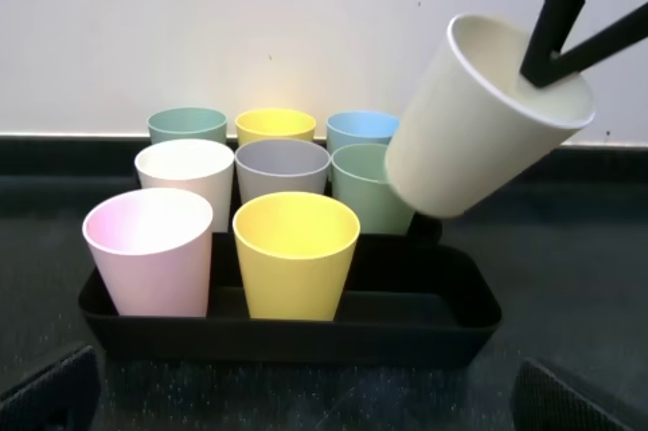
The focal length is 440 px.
<question>Width across the pink cup at (x=147, y=228), please.</question>
<answer>~6.6 centimeters</answer>
<question>How much jaw opening does the yellow cup at (x=296, y=227) require?</question>
<answer>~6.3 centimeters</answer>
<question>closer one? the white cup at (x=484, y=122) / the pink cup at (x=147, y=228)</question>
<answer>the white cup</answer>
<question>Depth of the tray at (x=418, y=314) from the viewer?</question>
<answer>~32.0 centimeters</answer>
